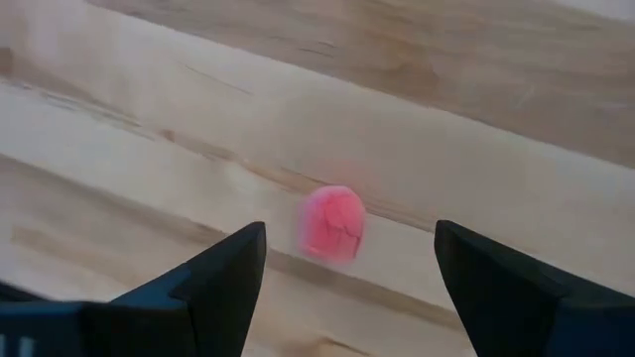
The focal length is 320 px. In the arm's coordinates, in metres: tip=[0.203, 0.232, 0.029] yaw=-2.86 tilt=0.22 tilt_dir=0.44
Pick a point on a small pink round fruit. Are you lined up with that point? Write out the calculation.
Small pink round fruit: pixel (333, 211)
Spot straight below the gripper: (367, 187)
Offset right in the image ≈ -0.013 m
Offset up in the image ≈ -0.010 m
Image right, in the arm's axes = (cos(yaw), sin(yaw)) = (cos(-2.86), sin(-2.86)) = (-0.961, -0.278)
Image up, in the arm's axes = (-sin(yaw), cos(yaw)) = (0.278, -0.961)
Move = offset right × image right + offset up × image up = -0.013 × (-0.961, -0.278) + (-0.010) × (0.278, -0.961) = (0.010, 0.013) m
Target = tip + move = (0.203, 0.232) + (0.010, 0.013) = (0.213, 0.245) m
Distance to move = √(0.010² + 0.013²) = 0.016 m
Lined up (within 0.02 m)? 0.016 < 0.02, so yes
